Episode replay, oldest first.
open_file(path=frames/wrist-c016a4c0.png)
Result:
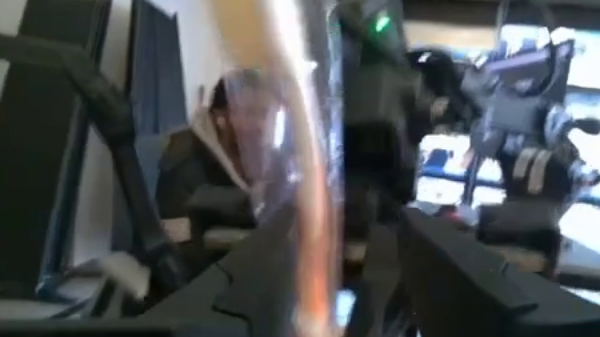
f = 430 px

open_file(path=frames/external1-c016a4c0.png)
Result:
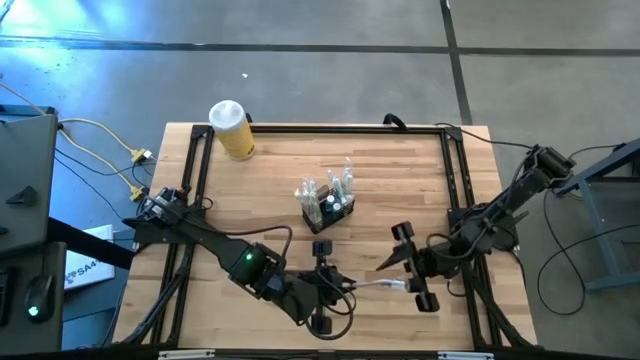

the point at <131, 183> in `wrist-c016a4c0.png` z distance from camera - 76.9 cm
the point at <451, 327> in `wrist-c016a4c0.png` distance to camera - 7.6 cm
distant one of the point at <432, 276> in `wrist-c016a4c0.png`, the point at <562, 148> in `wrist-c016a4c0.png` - The point at <562, 148> in `wrist-c016a4c0.png`
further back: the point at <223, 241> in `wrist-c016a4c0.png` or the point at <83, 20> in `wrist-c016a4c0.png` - The point at <83, 20> in `wrist-c016a4c0.png`
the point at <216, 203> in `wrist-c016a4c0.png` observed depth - 22.0 cm
